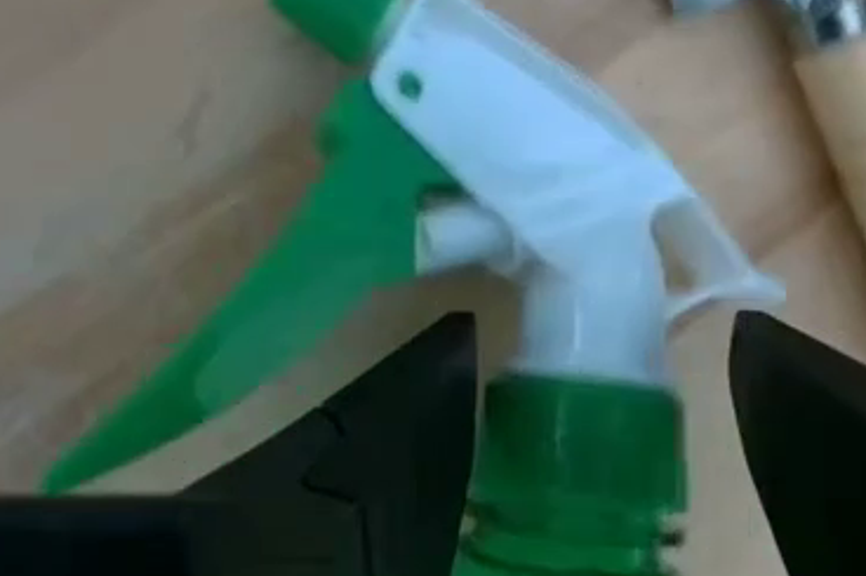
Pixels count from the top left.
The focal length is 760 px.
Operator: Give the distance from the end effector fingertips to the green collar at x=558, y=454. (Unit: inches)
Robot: It measures 0.8 in.
